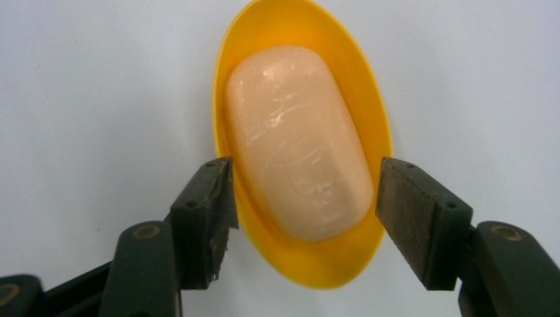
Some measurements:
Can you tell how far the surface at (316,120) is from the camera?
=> 5.0 in
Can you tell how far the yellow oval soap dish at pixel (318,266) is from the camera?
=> 4.9 in
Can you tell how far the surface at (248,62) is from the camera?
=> 5.1 in
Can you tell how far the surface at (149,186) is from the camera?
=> 6.4 in
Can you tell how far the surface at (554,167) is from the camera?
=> 7.9 in
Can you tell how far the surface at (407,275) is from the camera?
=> 7.2 in
